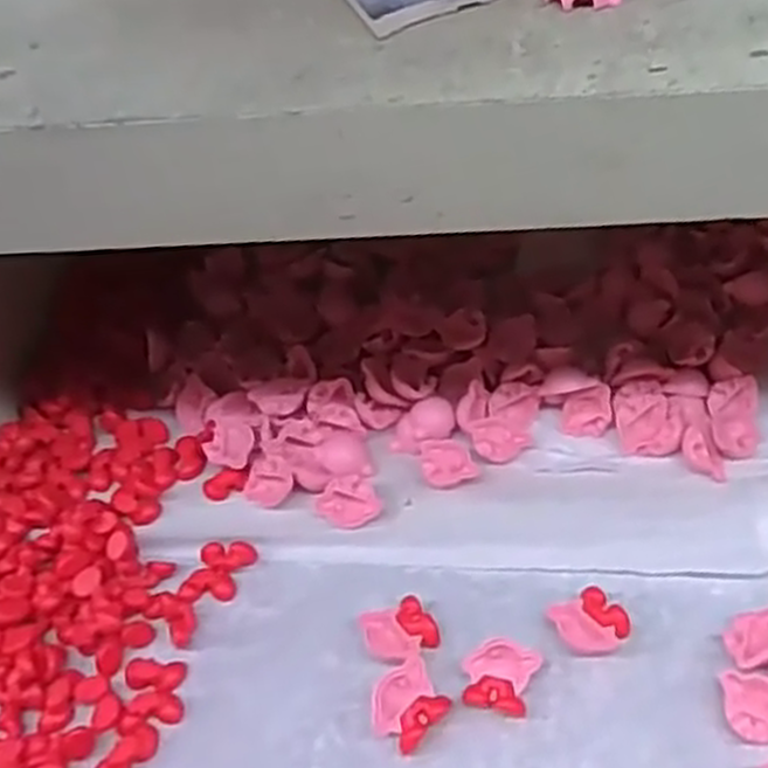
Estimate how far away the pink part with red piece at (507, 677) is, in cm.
45.3
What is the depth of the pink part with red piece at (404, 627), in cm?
47.5
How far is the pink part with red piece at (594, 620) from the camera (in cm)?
47.3
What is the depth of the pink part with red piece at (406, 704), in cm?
44.7
